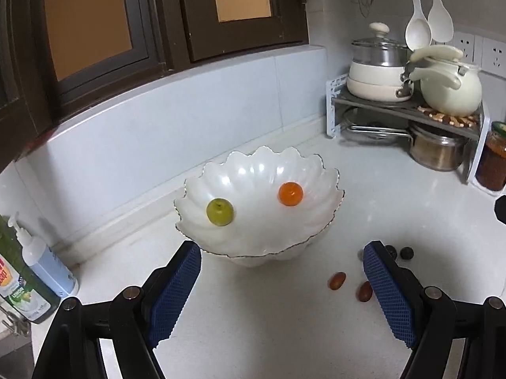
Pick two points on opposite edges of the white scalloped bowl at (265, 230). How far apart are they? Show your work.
Real span ≈ 26.8 cm
Opposite edges: (177, 223), (338, 189)
Span in the image = √((338 − 177)² + (223 − 189)²) = 165 px
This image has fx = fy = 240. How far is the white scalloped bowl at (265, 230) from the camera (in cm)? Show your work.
Depth = focal length × real span / span in the image = 240 × 26.8 / 165 = 39.0 cm
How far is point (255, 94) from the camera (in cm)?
52.0
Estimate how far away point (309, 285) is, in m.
0.316
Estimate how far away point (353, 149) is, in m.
0.617
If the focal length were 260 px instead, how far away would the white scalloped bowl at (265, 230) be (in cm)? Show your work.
Depth = focal length × real span / span in the image = 260 × 26.8 / 165 = 42.2 cm
